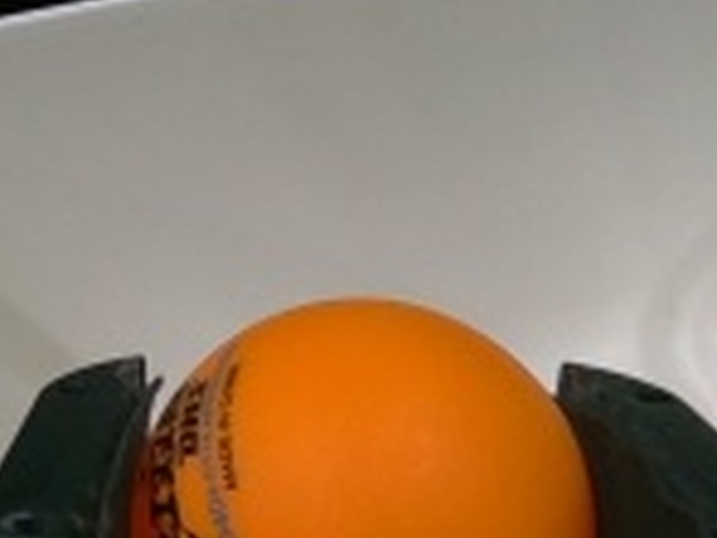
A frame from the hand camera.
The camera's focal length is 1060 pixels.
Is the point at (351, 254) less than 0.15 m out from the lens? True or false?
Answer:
False
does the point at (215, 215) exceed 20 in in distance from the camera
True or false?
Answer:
False
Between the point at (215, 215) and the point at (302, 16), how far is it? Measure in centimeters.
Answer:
They're about 5.5 cm apart.
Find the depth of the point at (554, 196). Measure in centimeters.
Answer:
Looks like 28.1 cm.
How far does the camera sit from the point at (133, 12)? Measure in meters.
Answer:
Roughly 0.193 m from the viewpoint.
